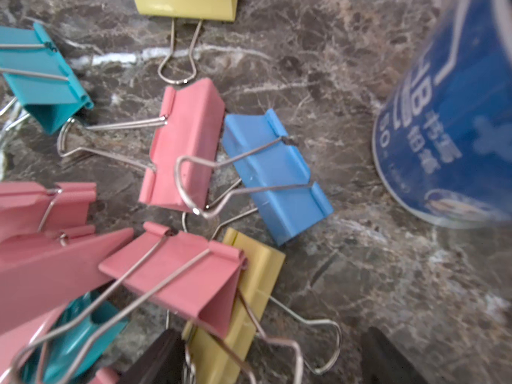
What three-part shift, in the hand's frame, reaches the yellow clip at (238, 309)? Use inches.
0.5 inches to the left, then 0.5 inches up, then 0.1 inches forward
